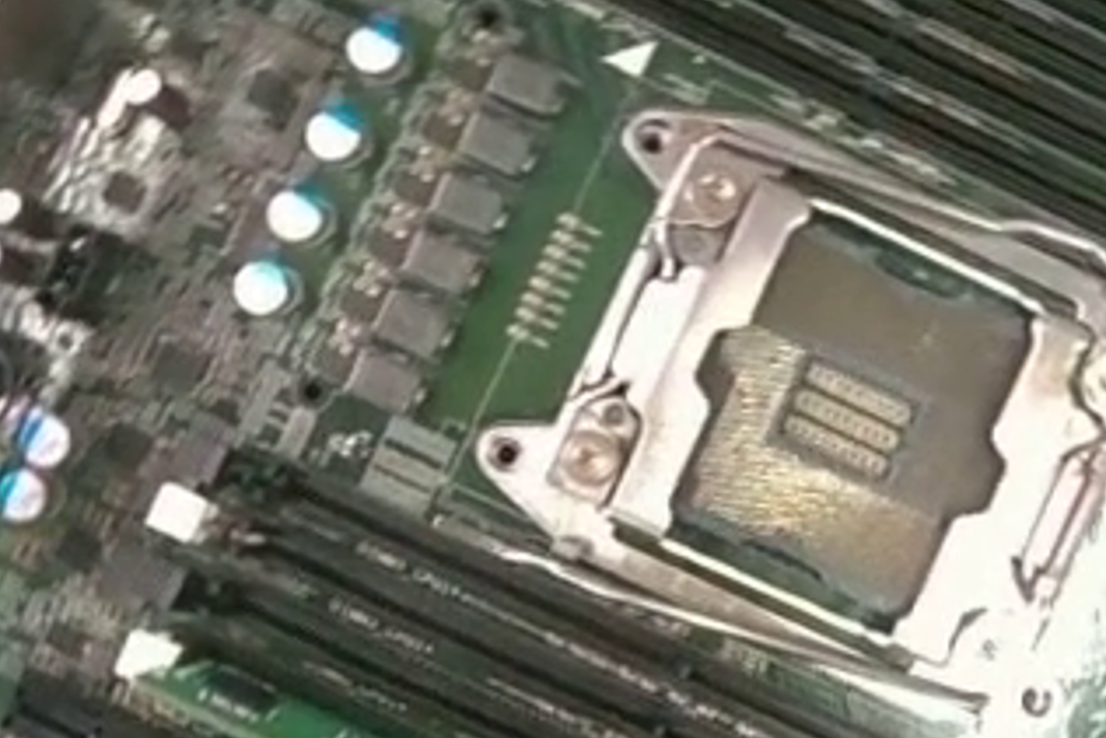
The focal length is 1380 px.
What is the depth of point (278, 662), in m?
0.22
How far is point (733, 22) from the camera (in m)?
0.22
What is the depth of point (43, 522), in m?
0.22
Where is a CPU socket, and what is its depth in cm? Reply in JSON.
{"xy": [859, 393], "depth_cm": 22.1}
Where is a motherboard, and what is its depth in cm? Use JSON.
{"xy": [649, 341], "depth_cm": 21.7}
